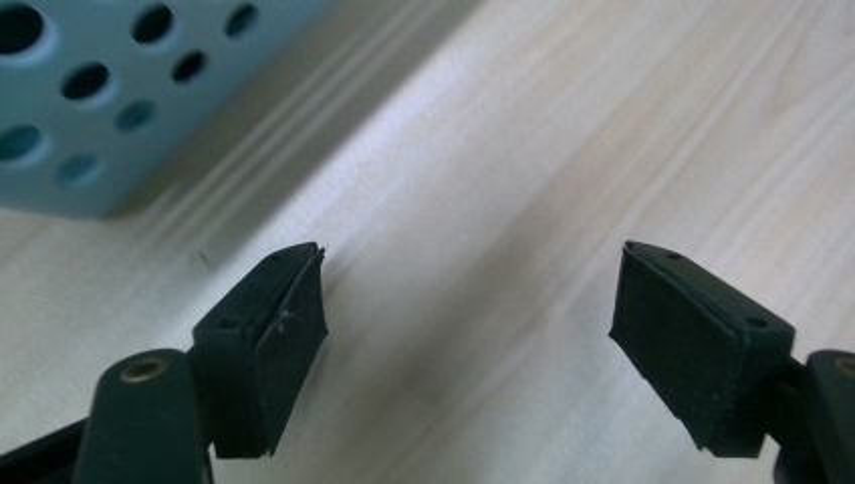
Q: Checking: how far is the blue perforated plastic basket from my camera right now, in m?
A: 0.077
